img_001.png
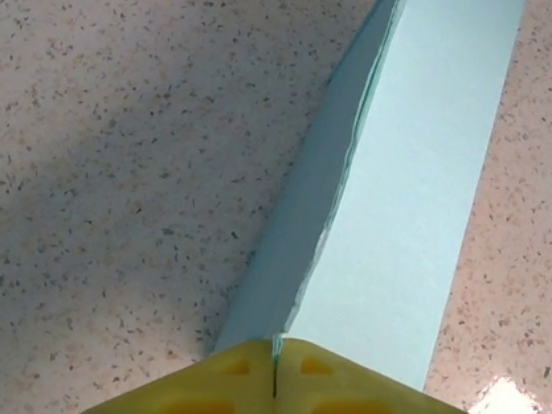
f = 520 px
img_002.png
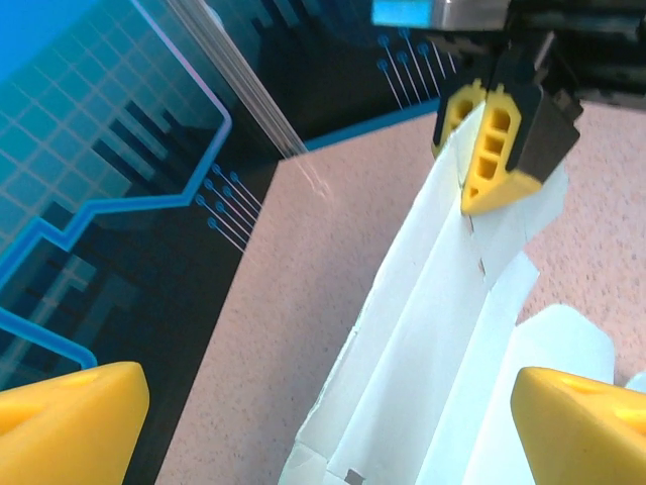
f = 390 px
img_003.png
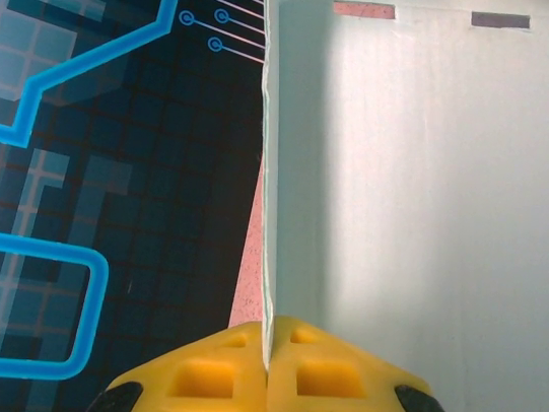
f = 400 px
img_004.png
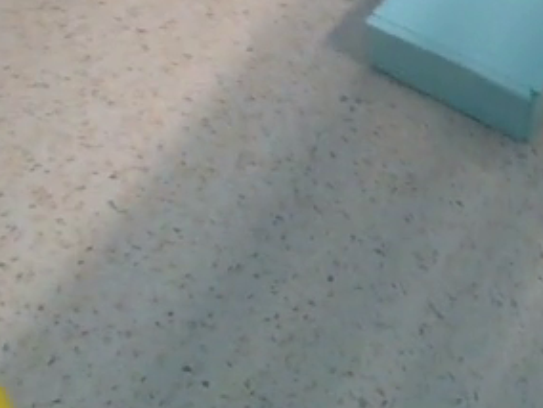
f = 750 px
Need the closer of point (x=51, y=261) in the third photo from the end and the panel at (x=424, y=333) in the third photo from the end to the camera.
Looking at point (x=51, y=261) in the third photo from the end and the panel at (x=424, y=333) in the third photo from the end, what sits nearer the lens is the panel at (x=424, y=333) in the third photo from the end.

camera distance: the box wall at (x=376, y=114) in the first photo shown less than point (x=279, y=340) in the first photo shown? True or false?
false

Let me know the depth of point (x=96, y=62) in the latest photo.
Seen from the camera, point (x=96, y=62) in the latest photo lies at a depth of 46.8cm.

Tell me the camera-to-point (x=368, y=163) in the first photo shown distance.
The depth of point (x=368, y=163) in the first photo shown is 13.2cm.

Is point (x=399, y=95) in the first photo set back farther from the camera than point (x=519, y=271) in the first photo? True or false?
false

